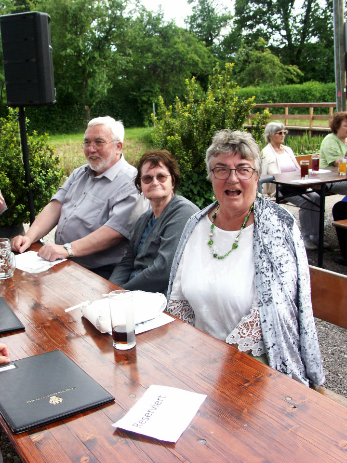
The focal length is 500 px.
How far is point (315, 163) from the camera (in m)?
5.389
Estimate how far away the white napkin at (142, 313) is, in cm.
176.3
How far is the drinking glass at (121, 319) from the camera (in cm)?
144.6
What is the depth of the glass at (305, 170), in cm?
495.2
